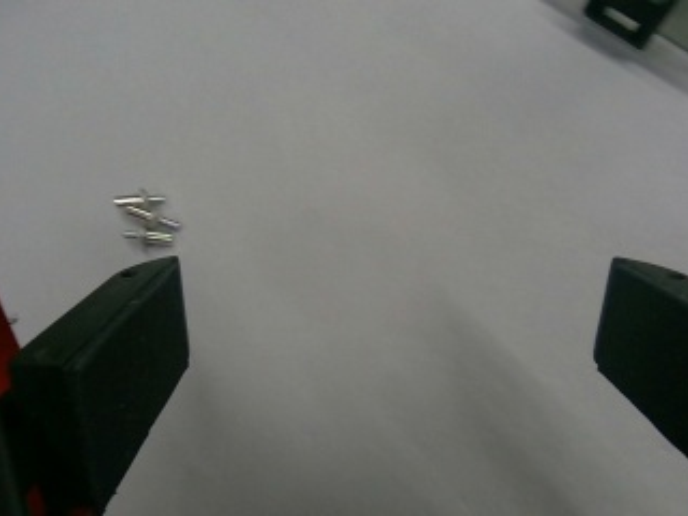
Question: quick check: the point at 224,293 or the point at 142,327 closer to cam?
Answer: the point at 142,327

Question: Tell me by how much the point at 392,31 is farther from the camera than the point at 456,170.
Answer: 2.8 centimeters

Question: What's the camera depth reading for the point at 521,267?
Answer: 14.8 centimeters

Question: Let me know the depth of the point at 394,209.
Answer: 16.2 centimeters

